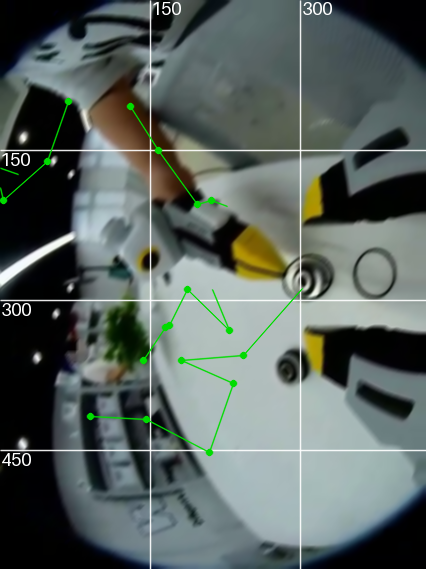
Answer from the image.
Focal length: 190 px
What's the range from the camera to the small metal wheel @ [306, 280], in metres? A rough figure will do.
0.2
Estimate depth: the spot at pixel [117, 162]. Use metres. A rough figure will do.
3.9
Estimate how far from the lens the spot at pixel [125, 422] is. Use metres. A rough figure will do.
1.8
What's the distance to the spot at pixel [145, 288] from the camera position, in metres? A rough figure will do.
1.3
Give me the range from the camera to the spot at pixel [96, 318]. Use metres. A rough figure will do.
3.6
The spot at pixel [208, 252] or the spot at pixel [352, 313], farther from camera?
spot at pixel [208, 252]
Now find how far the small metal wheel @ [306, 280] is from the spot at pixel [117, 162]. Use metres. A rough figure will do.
5.6
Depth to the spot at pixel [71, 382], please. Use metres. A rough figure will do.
1.7
